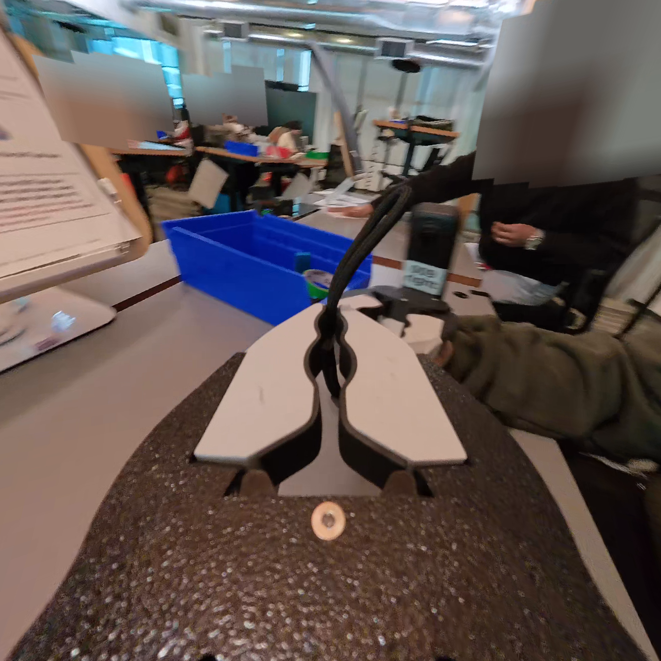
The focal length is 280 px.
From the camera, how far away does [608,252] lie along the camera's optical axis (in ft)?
2.812

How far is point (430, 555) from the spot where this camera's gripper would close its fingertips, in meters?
0.110

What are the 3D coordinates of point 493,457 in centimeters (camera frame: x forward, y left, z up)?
(6.3, -3.7, -2.9)

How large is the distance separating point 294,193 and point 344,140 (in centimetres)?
340.5

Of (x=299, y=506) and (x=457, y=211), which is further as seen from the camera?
(x=457, y=211)

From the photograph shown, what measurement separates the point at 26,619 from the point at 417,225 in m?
0.365

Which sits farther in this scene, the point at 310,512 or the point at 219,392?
the point at 219,392

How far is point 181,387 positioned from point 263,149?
3872 mm

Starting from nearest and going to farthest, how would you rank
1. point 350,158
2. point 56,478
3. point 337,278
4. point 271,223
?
point 337,278
point 56,478
point 271,223
point 350,158

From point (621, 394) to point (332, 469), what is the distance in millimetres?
330

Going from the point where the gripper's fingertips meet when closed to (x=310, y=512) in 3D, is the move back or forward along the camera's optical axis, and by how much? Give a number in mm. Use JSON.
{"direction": "back", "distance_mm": 93}

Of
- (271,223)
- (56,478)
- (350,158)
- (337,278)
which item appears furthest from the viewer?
(350,158)

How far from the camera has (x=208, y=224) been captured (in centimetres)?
50.5

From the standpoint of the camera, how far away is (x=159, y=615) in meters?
0.039

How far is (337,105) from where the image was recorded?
103.2 cm

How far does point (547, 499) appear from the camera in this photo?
2.19 inches

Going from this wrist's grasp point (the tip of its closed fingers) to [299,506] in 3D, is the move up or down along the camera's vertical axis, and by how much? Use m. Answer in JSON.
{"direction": "down", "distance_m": 0.043}

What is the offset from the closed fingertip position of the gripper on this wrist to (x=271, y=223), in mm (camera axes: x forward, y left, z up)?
(437, 124, 212)

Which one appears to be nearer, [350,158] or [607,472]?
[607,472]

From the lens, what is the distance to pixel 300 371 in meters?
0.087

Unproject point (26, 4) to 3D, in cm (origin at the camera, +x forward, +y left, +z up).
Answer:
(431.8, 473.0, 506.8)

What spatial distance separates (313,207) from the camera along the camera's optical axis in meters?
1.154

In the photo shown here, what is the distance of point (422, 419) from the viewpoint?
0.236 feet

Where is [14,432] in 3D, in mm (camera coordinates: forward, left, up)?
(234, 267, -86)

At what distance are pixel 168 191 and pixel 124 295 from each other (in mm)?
4907

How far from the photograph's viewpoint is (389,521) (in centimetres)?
4.9

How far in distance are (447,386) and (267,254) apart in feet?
1.918
